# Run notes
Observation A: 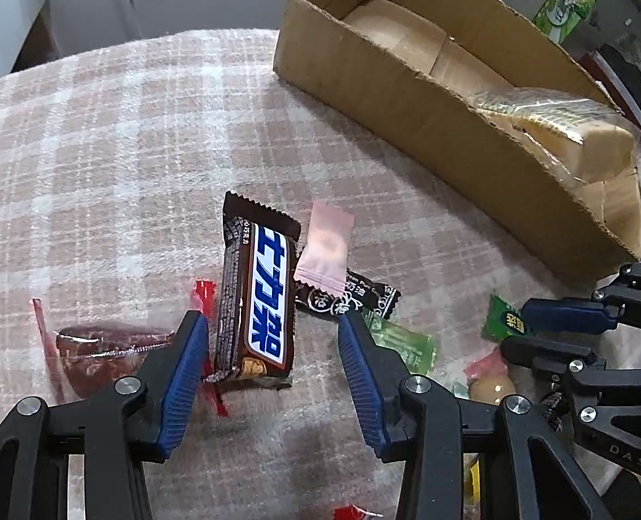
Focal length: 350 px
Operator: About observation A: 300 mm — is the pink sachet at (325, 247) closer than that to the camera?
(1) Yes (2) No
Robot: 1
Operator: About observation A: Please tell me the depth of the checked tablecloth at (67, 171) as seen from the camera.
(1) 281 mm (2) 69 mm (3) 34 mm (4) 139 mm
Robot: 4
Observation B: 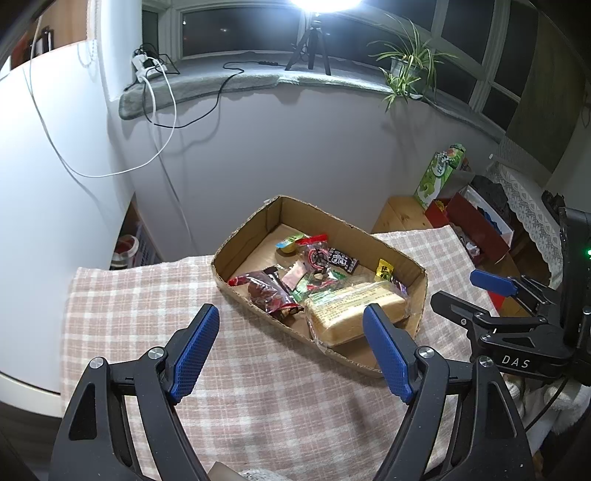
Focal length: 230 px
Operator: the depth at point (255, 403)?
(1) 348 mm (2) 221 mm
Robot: 2
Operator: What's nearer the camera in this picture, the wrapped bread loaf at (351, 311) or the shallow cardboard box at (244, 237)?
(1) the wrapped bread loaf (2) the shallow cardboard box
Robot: 1
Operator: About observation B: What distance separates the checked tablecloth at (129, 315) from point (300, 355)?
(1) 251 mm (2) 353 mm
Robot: 1
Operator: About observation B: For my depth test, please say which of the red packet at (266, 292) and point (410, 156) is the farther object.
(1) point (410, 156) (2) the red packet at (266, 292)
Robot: 1
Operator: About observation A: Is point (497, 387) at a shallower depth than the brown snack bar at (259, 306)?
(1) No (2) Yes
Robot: 1
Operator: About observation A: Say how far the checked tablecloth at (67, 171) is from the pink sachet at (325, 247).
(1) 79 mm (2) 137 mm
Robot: 2
